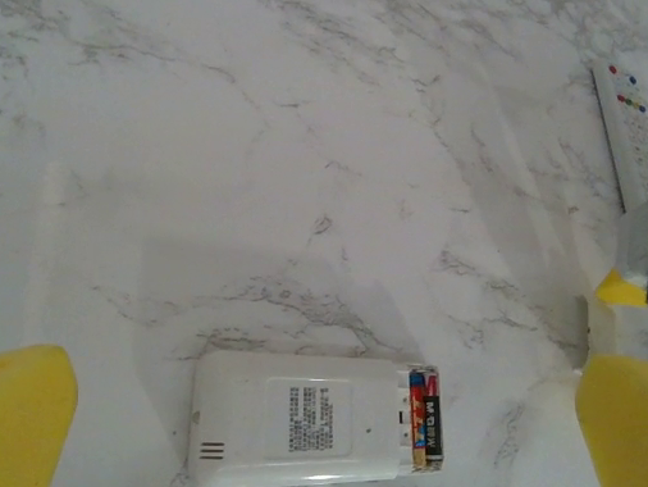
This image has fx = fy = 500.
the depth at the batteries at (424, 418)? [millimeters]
around 251 mm
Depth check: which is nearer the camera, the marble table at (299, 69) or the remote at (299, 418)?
the remote
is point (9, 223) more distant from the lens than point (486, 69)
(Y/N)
N
